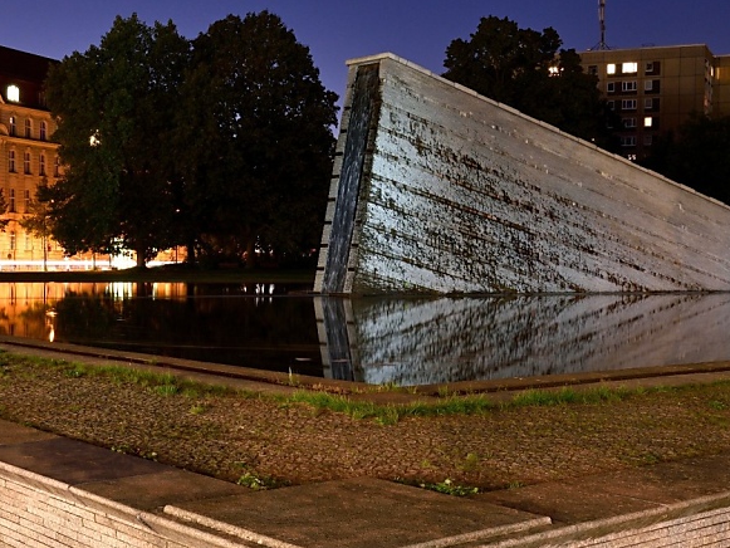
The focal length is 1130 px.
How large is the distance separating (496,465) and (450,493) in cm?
87

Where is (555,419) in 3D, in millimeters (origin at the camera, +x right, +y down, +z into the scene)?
(1283, 977, 7630)

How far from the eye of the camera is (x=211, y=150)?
5265cm

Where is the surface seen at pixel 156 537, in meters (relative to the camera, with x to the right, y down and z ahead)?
(-0.78, 0.98, 4.15)

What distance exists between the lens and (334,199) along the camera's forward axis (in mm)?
25186

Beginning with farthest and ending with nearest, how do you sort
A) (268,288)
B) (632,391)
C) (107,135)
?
(107,135) → (268,288) → (632,391)

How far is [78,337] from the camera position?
1475 centimetres

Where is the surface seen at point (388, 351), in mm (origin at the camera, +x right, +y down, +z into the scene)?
(279, 908, 13277)

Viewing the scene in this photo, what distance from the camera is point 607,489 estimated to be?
193 inches

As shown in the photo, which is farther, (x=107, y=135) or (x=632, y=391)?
(x=107, y=135)

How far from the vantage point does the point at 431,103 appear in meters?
25.5

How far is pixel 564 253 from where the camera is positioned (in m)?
27.4

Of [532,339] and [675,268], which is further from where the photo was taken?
[675,268]

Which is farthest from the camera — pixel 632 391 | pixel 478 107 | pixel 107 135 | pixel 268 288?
pixel 107 135

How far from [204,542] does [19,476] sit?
1.50 meters

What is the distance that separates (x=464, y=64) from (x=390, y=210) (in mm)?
33979

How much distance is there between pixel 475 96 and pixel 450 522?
22.4 m

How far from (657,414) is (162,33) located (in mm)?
55914

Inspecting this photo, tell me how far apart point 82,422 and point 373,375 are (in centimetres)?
402

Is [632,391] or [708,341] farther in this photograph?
[708,341]

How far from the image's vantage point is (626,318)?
19327 millimetres

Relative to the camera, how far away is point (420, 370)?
1123 cm

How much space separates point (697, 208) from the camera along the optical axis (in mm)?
28818
